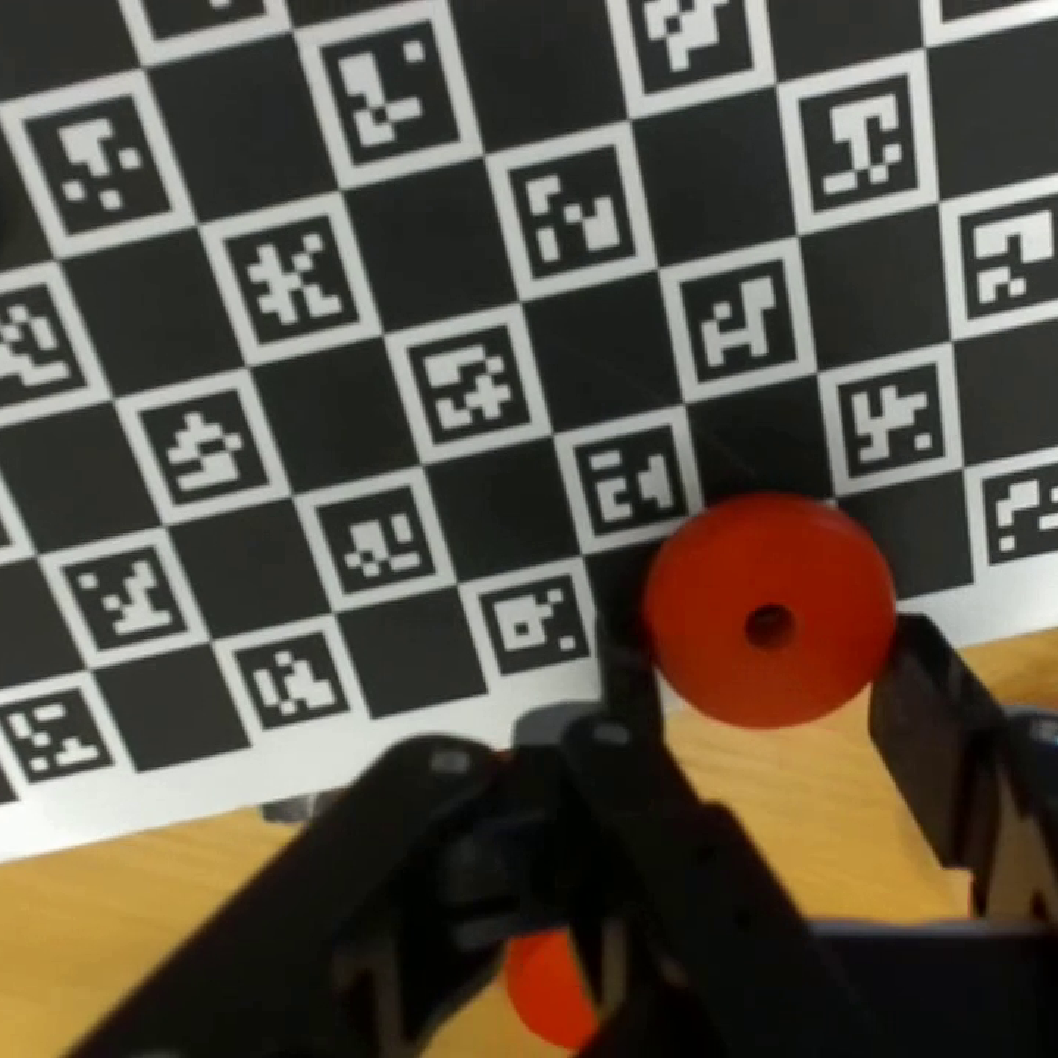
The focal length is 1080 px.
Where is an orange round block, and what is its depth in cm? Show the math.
Location: (766, 582)
Endpoints: (735, 498), (805, 722)
Apparent span = sqrt((805 - 735)^2 + (722 - 498)^2) = 235 px
Real span: about 3.6 cm
Distance = focal length * real span / apparent span = 1080 * 3.6 / 235 = 16.5 cm
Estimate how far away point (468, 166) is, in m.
0.145
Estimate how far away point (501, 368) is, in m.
0.156
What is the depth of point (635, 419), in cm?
16.0
